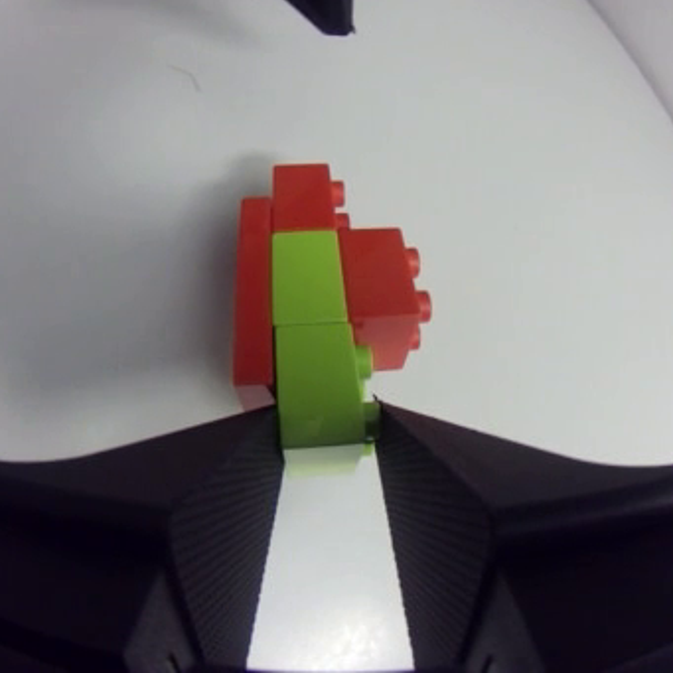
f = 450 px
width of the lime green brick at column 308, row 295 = 2.0 cm
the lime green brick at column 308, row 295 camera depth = 12.4 cm
